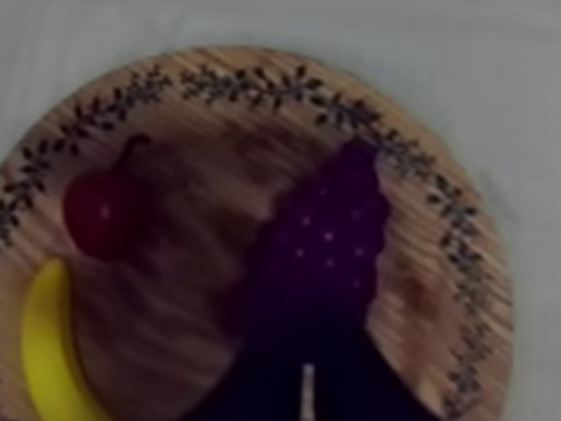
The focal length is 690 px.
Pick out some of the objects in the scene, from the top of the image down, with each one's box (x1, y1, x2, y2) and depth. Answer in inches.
- red toy cherry: [62, 134, 149, 262]; 12.6 in
- purple toy grapes: [242, 140, 391, 327]; 12.3 in

